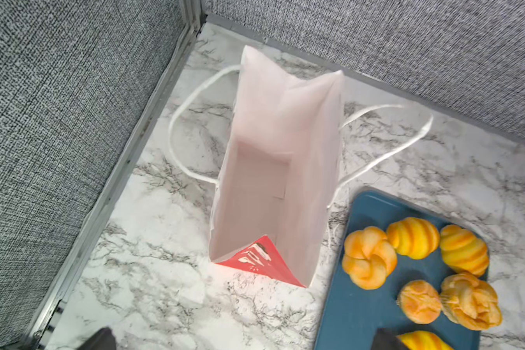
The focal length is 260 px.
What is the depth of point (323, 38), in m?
0.557
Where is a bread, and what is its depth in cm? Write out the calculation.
Position in the image: (369, 260)
Endpoints: (345, 271), (391, 245)
Apparent size = √((391 − 345)² + (271 − 245)²) = 53 px
Actual size ≈ 8.7 cm
Depth = focal length × actual size ÷ apparent size = 260 × 8.7 ÷ 53 = 42.7 cm
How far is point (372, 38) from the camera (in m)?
0.525
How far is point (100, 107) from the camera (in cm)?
45.2
